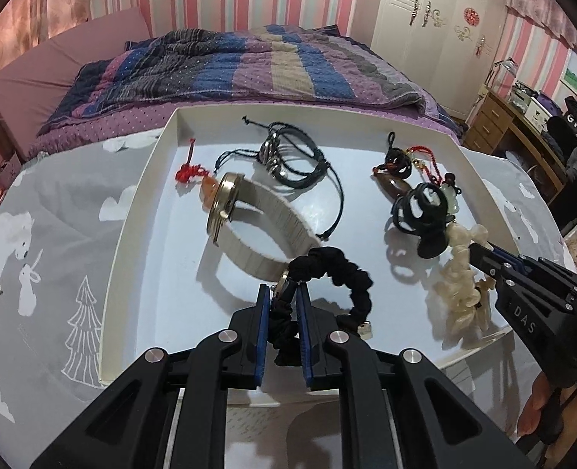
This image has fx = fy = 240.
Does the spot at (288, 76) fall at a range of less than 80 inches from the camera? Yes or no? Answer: yes
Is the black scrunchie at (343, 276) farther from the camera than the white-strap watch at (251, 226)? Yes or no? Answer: no
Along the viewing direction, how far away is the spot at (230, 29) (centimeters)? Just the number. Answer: 173.4
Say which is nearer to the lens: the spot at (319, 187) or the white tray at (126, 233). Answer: white tray at (126, 233)
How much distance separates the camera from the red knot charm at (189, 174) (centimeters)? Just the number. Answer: 18.1
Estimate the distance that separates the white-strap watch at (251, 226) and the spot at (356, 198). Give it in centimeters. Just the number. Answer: 9.3
